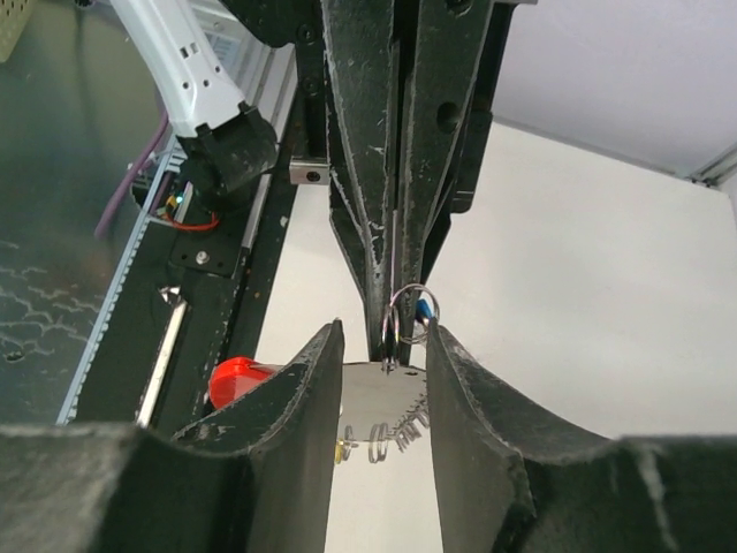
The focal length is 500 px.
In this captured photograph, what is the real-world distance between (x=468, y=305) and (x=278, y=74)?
0.415 m

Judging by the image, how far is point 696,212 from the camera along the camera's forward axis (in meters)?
0.785

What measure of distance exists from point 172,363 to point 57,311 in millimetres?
127

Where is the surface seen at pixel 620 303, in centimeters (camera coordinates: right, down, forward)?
(35.3, 3.8, 68.0)

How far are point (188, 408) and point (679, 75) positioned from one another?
793mm

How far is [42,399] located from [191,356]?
5.44 inches

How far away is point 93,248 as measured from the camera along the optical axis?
55.0 cm

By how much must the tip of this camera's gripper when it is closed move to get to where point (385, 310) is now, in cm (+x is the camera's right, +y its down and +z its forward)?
(0.1, -0.6, 0.7)

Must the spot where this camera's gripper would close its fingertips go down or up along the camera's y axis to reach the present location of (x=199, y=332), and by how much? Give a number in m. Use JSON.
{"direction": "down", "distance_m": 0.043}

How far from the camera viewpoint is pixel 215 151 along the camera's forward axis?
1.538 ft

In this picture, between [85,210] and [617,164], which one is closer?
[85,210]

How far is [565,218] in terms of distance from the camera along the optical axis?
718 millimetres

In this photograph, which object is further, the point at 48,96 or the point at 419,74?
the point at 48,96

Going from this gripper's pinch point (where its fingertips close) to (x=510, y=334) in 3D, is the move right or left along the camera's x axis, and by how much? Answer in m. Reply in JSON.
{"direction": "right", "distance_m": 0.177}

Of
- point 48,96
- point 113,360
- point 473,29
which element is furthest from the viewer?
point 48,96

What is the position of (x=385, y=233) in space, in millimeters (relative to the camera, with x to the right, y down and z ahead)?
(5, -14, 156)

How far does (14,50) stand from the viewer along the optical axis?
625 mm

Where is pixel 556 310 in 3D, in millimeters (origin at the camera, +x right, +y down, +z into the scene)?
(252, 45, 653)

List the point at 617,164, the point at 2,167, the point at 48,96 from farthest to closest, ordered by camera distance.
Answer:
the point at 617,164, the point at 48,96, the point at 2,167

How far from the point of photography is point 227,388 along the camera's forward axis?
177mm

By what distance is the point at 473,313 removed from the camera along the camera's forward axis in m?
0.625

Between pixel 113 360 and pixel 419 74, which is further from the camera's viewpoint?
pixel 113 360

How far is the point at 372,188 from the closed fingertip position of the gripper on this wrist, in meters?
0.045

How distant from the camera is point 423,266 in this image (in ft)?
0.618

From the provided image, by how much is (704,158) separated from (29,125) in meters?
1.013

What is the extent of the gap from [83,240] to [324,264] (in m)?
0.264

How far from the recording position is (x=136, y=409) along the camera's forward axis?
496 mm
